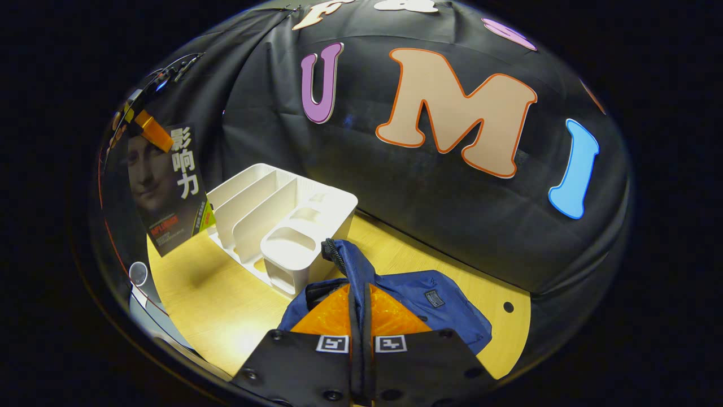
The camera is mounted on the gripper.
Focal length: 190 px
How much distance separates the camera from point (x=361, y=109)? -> That's 406 mm.
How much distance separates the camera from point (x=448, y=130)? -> That's 349 mm.
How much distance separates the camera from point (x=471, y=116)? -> That's 300 mm.
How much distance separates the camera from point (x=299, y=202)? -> That's 474 mm.
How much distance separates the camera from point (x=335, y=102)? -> That's 413 mm.
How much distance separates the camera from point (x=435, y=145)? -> That's 387 mm.
